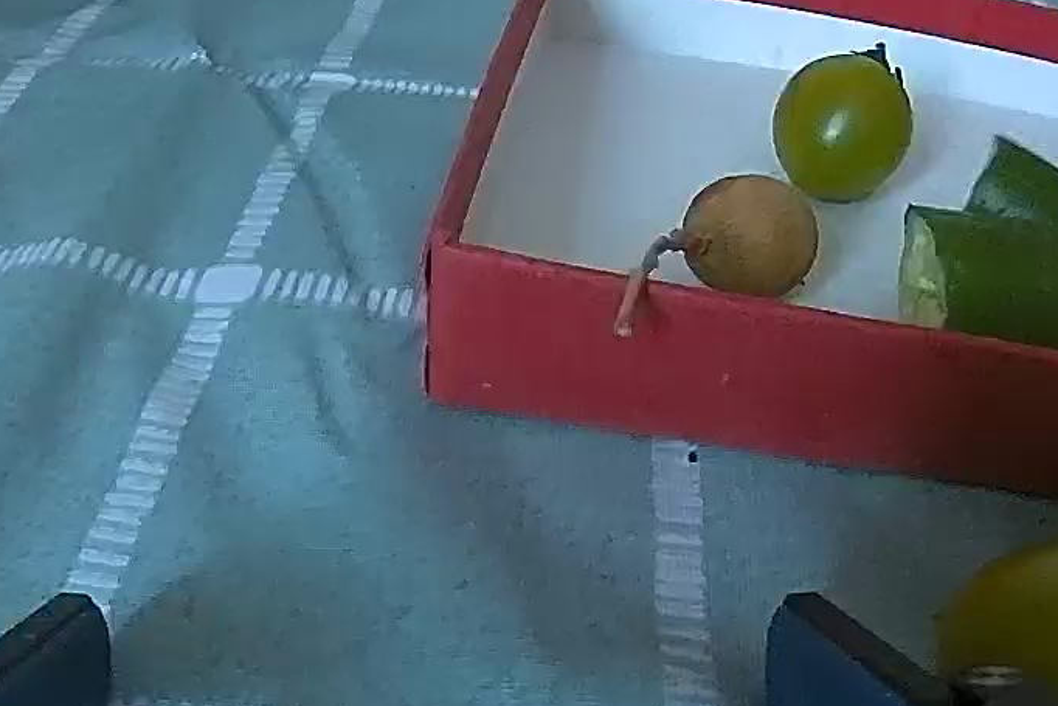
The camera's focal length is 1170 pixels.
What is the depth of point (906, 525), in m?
0.188
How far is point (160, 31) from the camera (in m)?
0.344
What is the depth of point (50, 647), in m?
0.123
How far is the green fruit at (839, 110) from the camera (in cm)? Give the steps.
True size ≈ 3.4 cm
Endpoints: (828, 56), (858, 199)
Size in pixels = √((858 - 828)² + (199 - 56)²) = 146 px
Distance = focal length · true size / size in pixels = 1170 · 3.4 / 146 = 27.2 cm
